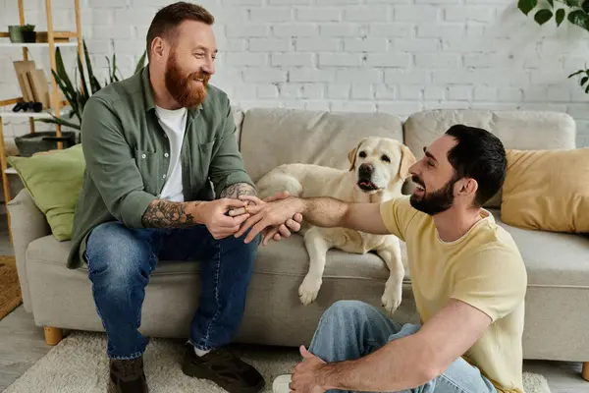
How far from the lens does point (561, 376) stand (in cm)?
209

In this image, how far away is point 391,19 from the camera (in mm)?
3049

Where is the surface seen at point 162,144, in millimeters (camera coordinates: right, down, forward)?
(-455, -178, 1967)

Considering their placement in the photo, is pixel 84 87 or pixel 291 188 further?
pixel 84 87

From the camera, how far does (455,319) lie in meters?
1.21

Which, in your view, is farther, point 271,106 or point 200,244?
point 271,106

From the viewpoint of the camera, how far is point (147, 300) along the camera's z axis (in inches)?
84.2

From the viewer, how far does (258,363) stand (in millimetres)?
2146

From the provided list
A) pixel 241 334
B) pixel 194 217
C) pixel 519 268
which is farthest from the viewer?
pixel 241 334

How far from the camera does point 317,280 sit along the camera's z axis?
2.01 metres

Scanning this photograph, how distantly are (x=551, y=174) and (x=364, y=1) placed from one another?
1.38m

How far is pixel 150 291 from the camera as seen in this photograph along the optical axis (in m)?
2.13

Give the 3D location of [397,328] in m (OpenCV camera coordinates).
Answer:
(0.28, 0.36, 1.55)

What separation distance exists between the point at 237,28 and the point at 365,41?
28.2 inches

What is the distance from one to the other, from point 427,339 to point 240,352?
3.87 feet

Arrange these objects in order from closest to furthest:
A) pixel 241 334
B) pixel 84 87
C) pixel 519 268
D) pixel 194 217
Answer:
pixel 519 268
pixel 194 217
pixel 241 334
pixel 84 87

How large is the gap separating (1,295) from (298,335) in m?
1.49

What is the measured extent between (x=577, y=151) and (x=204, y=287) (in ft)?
5.21

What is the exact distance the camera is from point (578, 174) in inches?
88.4

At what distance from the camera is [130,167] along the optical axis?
6.08 feet

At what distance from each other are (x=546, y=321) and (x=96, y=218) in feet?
5.24

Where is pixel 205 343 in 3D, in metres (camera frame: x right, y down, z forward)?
(-0.31, 0.51, 2.00)

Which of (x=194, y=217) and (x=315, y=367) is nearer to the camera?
(x=315, y=367)
